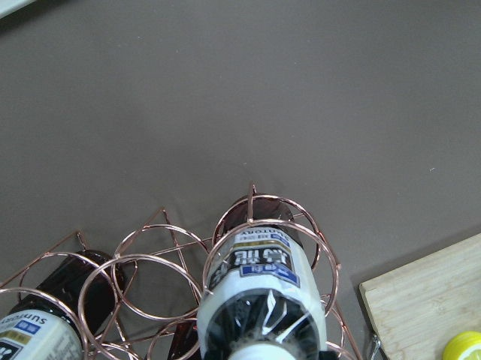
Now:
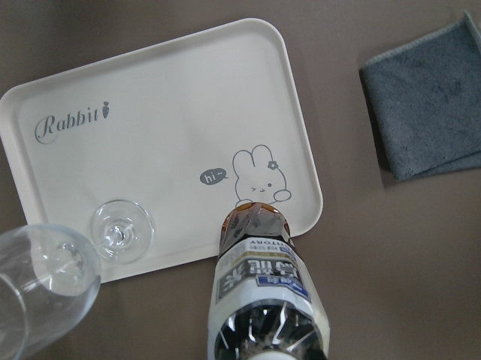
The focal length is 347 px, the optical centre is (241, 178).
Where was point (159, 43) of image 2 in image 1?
out of view
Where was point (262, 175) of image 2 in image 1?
out of view
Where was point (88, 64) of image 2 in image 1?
out of view
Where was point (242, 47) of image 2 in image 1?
out of view
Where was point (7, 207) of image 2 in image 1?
out of view
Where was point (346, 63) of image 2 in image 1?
out of view
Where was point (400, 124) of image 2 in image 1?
out of view
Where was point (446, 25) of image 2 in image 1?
out of view
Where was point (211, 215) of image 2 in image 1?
out of view
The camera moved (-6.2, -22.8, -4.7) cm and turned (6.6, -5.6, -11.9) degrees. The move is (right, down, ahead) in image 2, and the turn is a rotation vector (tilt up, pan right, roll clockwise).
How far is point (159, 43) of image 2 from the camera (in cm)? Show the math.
In image 1: out of view, so can't triangulate
Depth ≈ 35.0 cm
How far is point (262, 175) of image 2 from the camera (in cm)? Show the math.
In image 1: out of view, so can't triangulate
Depth ≈ 35.6 cm
